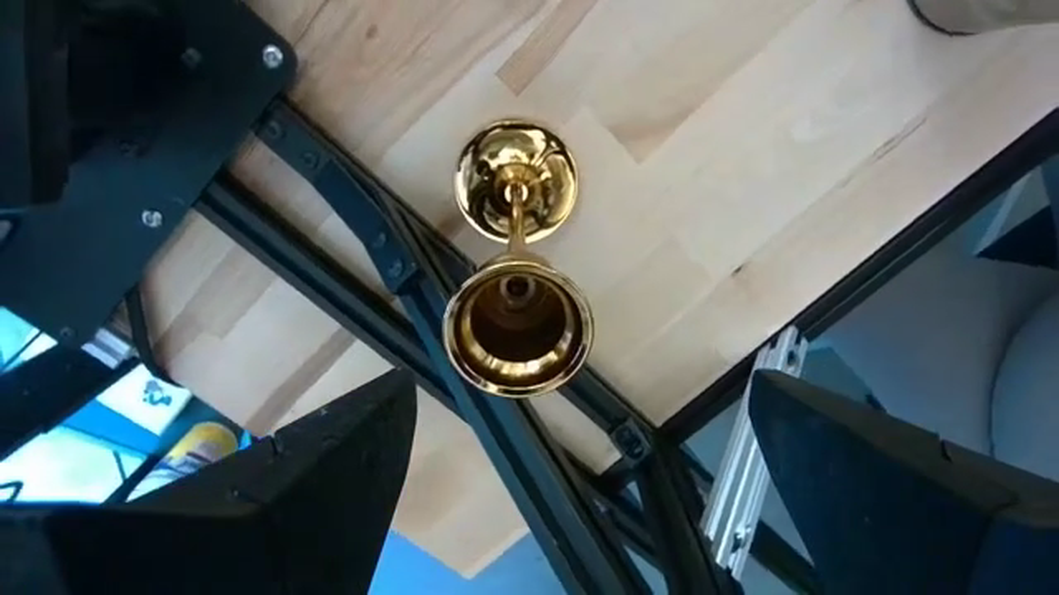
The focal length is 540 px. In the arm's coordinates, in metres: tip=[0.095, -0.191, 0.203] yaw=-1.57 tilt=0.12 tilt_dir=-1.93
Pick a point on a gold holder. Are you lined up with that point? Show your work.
Gold holder: at (517, 324)
Going straight down, the gripper lands at: (570, 363)
Offset right in the image ~ -0.012 m
Offset up in the image ~ 0.008 m
Image right, in the arm's axes = (cos(yaw), sin(yaw)) = (cos(-1.57), sin(-1.57)) = (0.001, -1.000)
Image up, in the arm's axes = (-sin(yaw), cos(yaw)) = (1.000, 0.001)
Move = offset right * image right + offset up * image up = -0.012 * (0.001, -1.000) + 0.008 * (1.000, 0.001) = (0.008, 0.012) m
Goal = tip + move = (0.095, -0.191) + (0.008, 0.012) = (0.103, -0.179) m
Length of the move = sqrt(0.008**2 + 0.012**2) = 0.014 m
Lined up (within 0.02 m)? 0.014 < 0.02, so yes
